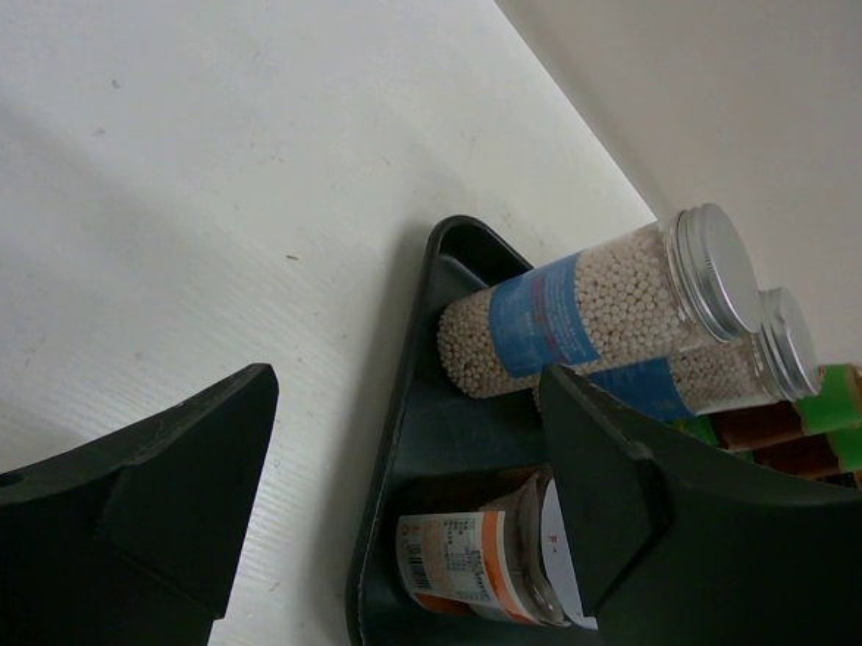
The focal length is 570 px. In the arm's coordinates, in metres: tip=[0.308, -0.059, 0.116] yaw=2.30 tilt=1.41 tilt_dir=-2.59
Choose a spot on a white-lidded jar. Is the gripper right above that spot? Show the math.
White-lidded jar: at (765, 367)
Going straight down, the gripper lands at: (214, 441)
Gap right in the image ≈ 0.205 m
Gap up in the image ≈ 0.046 m
Image right, in the arm's axes = (cos(yaw), sin(yaw)) = (cos(2.30), sin(2.30)) = (-0.666, 0.746)
Image up, in the arm's axes = (-sin(yaw), cos(yaw)) = (-0.746, -0.666)
Move = gap right * image right + gap up * image up = 0.205 * (-0.666, 0.746) + 0.046 * (-0.746, -0.666) = (-0.171, 0.122) m
New position = tip + move = (0.308, -0.059) + (-0.171, 0.122) = (0.137, 0.063) m
Length of the move = sqrt((-0.171)^2 + 0.122^2) = 0.210 m
Lined up (within 0.02 m)? 0.210 >= 0.02, so no
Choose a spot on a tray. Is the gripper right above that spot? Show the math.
Tray: at (442, 430)
Going straight down, the gripper lands at: (214, 441)
Gap right in the image ≈ 0.122 m
Gap up in the image ≈ 0.026 m
Image right, in the arm's axes = (cos(yaw), sin(yaw)) = (cos(2.30), sin(2.30)) = (-0.666, 0.746)
Image up, in the arm's axes = (-sin(yaw), cos(yaw)) = (-0.746, -0.666)
Move = gap right * image right + gap up * image up = 0.122 * (-0.666, 0.746) + 0.026 * (-0.746, -0.666) = (-0.101, 0.074) m
New position = tip + move = (0.308, -0.059) + (-0.101, 0.074) = (0.207, 0.015) m
Length of the move = sqrt((-0.101)^2 + 0.074^2) = 0.125 m
Lined up (within 0.02 m)? 0.125 >= 0.02, so no
